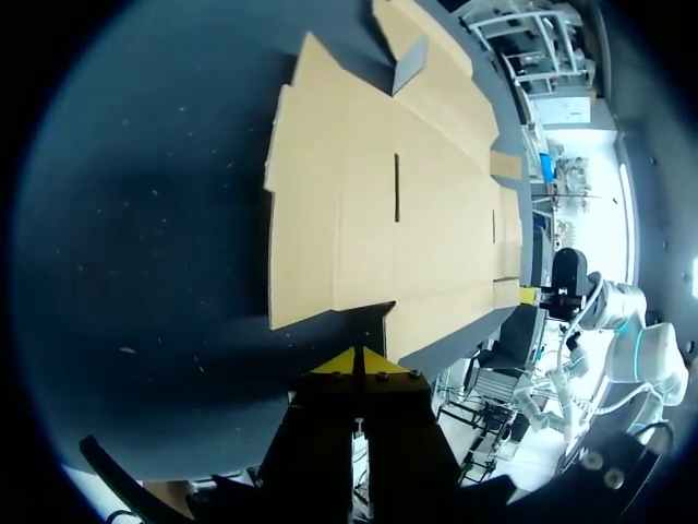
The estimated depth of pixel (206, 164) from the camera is 6.6 cm.
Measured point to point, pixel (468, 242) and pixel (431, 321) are 9.2 cm apart.
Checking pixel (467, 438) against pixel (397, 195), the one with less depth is pixel (397, 195).
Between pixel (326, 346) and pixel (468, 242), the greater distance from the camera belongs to pixel (468, 242).
